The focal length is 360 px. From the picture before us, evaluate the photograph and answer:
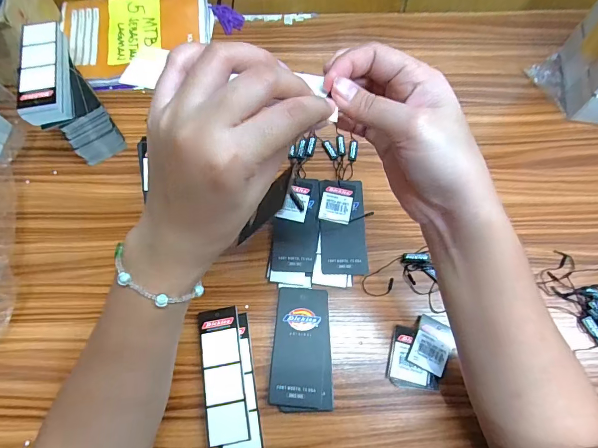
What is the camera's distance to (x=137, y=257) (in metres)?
0.207

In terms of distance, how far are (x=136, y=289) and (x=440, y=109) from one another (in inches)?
7.80

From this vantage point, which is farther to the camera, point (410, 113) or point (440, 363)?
point (440, 363)

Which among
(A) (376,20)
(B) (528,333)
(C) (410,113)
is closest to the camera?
(C) (410,113)

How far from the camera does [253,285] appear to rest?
0.385 meters

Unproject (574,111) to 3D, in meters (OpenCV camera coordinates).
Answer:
(0.344, -0.140, 0.447)

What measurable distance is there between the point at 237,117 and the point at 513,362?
23.4 cm

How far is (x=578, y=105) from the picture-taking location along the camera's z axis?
1.446ft

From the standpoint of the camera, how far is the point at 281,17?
1.745 feet

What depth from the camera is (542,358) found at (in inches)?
9.22

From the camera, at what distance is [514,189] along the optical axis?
42.9 centimetres

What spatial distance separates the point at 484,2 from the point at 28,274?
70.9 centimetres

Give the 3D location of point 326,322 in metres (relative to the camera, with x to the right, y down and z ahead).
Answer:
(0.028, 0.099, 0.360)

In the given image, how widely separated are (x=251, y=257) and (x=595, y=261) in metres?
0.374

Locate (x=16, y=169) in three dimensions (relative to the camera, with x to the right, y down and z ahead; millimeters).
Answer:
(-339, -66, 432)

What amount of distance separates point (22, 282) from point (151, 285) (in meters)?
0.266

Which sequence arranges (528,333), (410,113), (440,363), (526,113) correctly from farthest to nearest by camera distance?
(526,113) > (440,363) > (528,333) > (410,113)

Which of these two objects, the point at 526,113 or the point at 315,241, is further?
the point at 526,113

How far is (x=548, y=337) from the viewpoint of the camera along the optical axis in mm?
238

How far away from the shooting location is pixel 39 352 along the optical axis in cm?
37.5

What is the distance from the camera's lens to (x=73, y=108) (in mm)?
390

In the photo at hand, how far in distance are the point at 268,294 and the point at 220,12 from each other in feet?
1.378

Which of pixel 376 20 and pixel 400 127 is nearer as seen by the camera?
pixel 400 127
